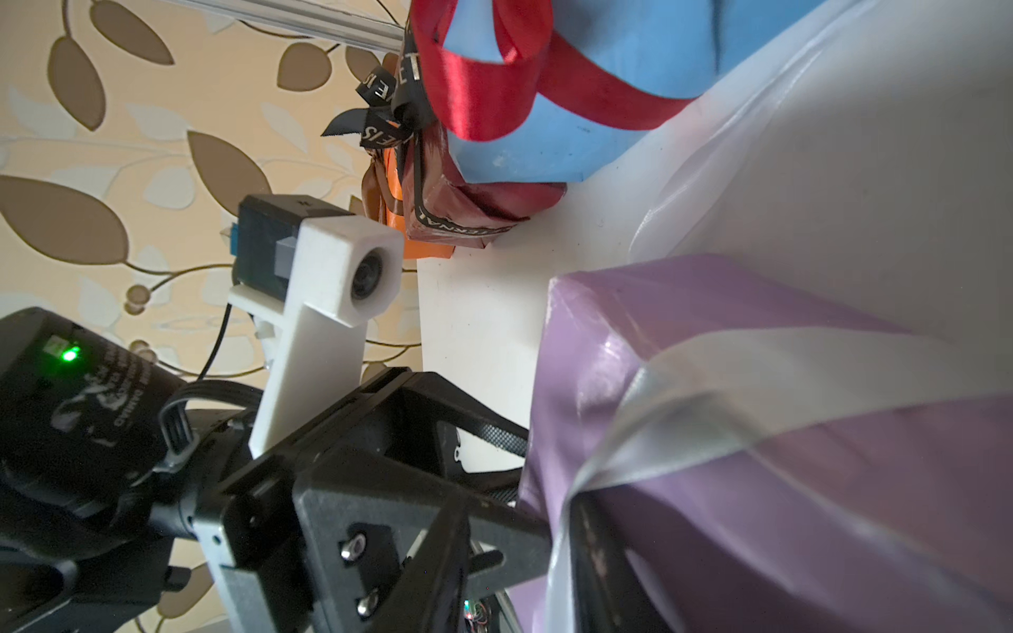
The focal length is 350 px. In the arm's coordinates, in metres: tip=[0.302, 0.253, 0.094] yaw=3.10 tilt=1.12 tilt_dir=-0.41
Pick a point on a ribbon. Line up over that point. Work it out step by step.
Ribbon: at (480, 93)
Spot straight below the gripper: (552, 499)
Gap right in the image ≈ -0.010 m
Gap up in the image ≈ 0.101 m
Image right, in the arm's axes = (cos(yaw), sin(yaw)) = (cos(3.10), sin(3.10)) = (-0.999, 0.042)
Image up, in the arm's axes = (-sin(yaw), cos(yaw)) = (-0.042, -0.999)
Move = gap right × image right + gap up × image up = -0.010 × (-0.999, 0.042) + 0.101 × (-0.042, -0.999) = (0.006, -0.101) m
Goal = tip + move = (0.302, 0.253) + (0.006, -0.101) = (0.308, 0.152) m
Distance to move = √(0.006² + (-0.101)²) = 0.101 m
Lined up before the move (within 0.02 m)? 0.101 ≥ 0.02, so no
